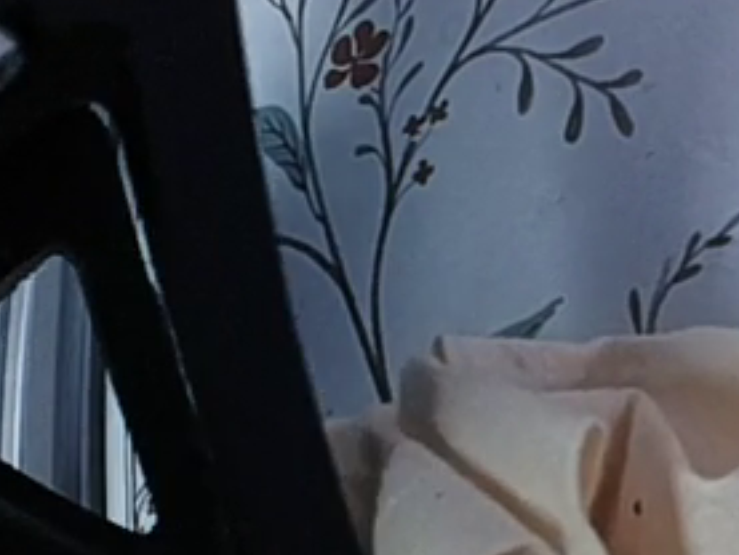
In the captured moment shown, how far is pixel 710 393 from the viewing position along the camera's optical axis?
9.6cm

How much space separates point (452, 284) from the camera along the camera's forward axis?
0.445 ft

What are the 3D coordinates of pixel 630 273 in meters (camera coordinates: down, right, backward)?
(-0.001, 0.034, -0.116)

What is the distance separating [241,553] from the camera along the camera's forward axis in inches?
2.83

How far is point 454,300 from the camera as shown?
0.134 metres

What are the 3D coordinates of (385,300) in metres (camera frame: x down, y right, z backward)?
(0.004, 0.003, -0.143)

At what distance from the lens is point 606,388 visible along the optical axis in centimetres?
10.3

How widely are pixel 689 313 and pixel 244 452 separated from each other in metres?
0.063

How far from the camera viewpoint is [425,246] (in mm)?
142

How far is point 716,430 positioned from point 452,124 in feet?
0.239

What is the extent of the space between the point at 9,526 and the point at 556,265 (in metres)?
0.084

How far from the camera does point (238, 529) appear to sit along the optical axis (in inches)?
2.81

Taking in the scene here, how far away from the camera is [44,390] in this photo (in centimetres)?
21.8

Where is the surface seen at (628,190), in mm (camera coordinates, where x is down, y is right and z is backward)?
(-12, 35, -121)

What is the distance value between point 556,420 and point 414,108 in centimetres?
7.5

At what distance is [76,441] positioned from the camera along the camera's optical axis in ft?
0.710
